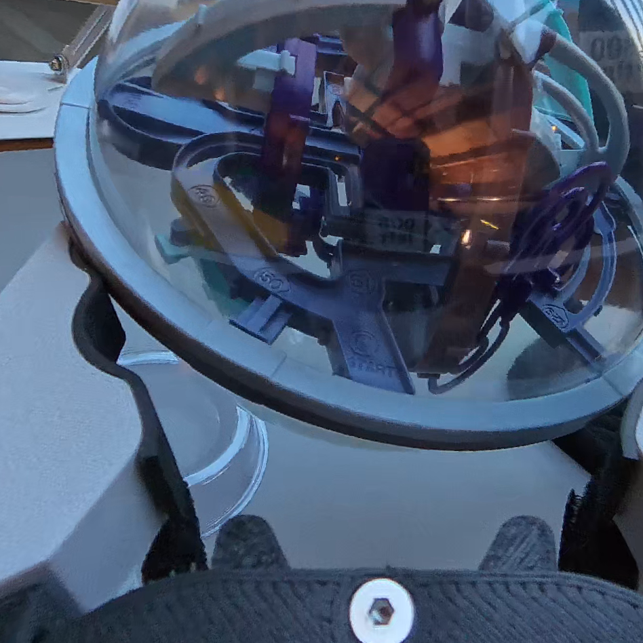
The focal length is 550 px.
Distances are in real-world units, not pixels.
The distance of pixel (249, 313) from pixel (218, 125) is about 3.6 centimeters.
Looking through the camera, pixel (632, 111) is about 9.5 centimeters away.
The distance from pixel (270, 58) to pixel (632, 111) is 7.1 centimeters.
